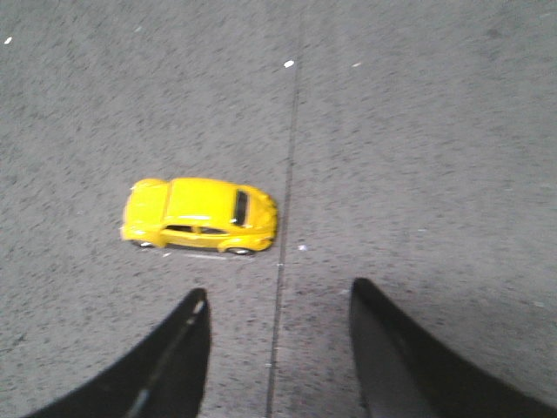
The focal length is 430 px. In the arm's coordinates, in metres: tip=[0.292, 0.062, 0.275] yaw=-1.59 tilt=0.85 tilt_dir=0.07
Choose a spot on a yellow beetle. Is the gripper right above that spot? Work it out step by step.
Yellow beetle: pixel (221, 215)
Going straight down, the gripper lands at: (316, 379)
Error right in the image ≈ -0.054 m
Error up in the image ≈ 0.096 m
Image right, in the arm's axes = (cos(yaw), sin(yaw)) = (cos(-1.59), sin(-1.59)) = (-0.019, -1.000)
Image up, in the arm's axes = (-sin(yaw), cos(yaw)) = (1.000, -0.019)
Move = error right * image right + error up * image up = -0.054 * (-0.019, -1.000) + 0.096 * (1.000, -0.019) = (0.097, 0.052) m
Goal = tip + move = (0.292, 0.062) + (0.097, 0.052) = (0.389, 0.114) m
Distance to move = sqrt(0.097^2 + 0.052^2) = 0.110 m
Lined up (within 0.02 m)? 0.110 >= 0.02, so no
